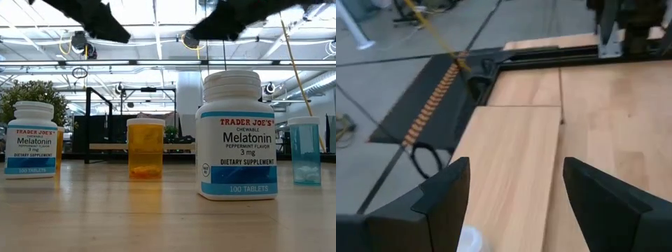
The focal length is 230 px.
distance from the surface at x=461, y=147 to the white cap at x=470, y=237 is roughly 213 millimetres
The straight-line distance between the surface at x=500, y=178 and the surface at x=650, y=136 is 292 millimetres.
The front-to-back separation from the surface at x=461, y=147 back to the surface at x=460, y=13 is 3273 millimetres.
